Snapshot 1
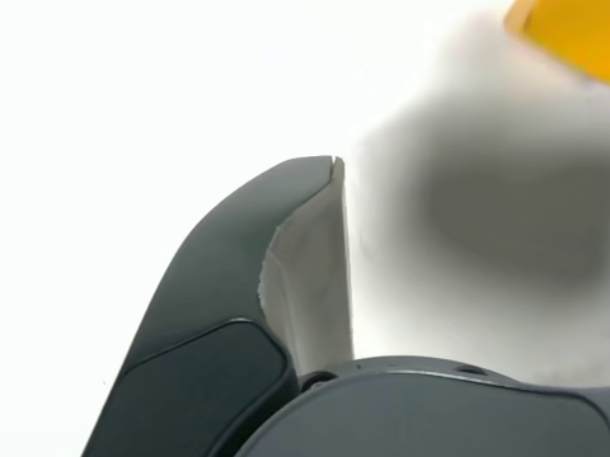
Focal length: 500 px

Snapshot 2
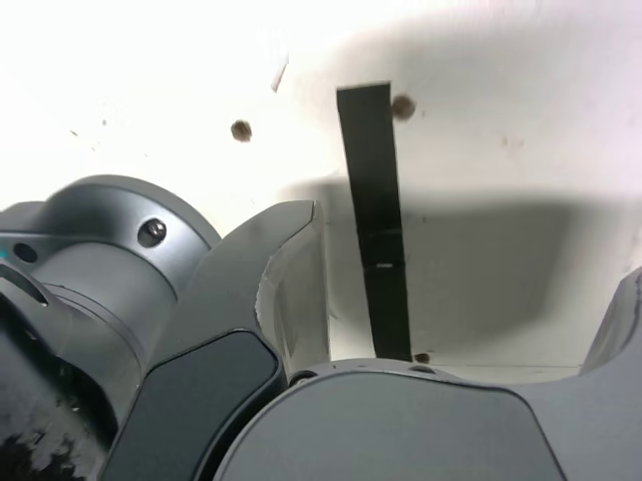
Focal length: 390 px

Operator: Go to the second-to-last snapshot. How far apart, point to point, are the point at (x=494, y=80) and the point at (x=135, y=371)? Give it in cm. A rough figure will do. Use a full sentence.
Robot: The segment joining the point at (x=494, y=80) and the point at (x=135, y=371) has a length of 18 cm.
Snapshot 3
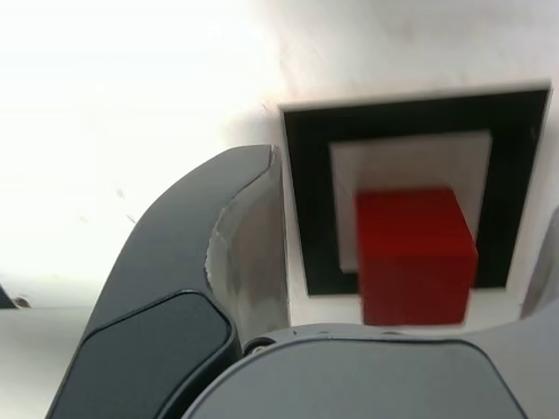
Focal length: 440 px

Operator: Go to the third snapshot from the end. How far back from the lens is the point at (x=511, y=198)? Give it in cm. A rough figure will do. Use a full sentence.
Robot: The distance from the camera to the point at (x=511, y=198) comes out to 22 cm.
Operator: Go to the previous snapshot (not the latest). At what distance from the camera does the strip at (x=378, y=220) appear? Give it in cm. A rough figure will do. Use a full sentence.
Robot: The strip at (x=378, y=220) is at a depth of 17 cm.
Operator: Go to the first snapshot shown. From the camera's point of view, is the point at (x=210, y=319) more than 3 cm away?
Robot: yes
